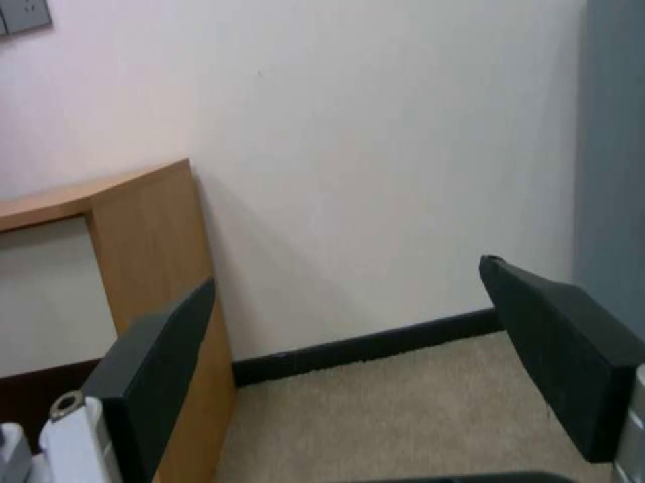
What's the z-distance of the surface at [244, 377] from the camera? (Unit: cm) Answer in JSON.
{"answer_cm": 82}
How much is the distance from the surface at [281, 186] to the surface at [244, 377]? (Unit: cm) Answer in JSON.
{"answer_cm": 38}
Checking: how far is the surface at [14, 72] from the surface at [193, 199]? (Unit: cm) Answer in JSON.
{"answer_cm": 41}
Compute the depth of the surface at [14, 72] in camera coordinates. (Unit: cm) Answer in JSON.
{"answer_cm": 66}
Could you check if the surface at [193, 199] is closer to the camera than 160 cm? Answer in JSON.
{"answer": true}
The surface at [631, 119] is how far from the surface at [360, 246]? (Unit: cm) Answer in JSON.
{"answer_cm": 51}
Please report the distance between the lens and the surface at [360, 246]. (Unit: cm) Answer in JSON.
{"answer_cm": 75}
